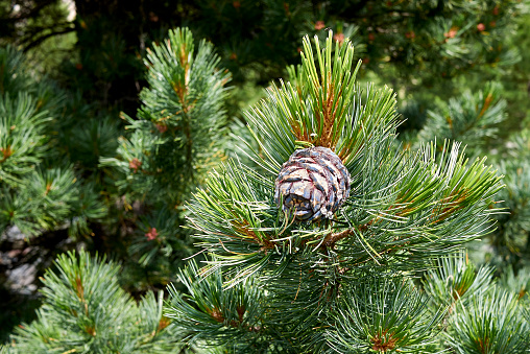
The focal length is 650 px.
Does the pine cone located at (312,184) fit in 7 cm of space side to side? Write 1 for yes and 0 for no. 1
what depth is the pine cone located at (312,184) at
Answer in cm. The pine cone located at (312,184) sits about 50.5 cm away.
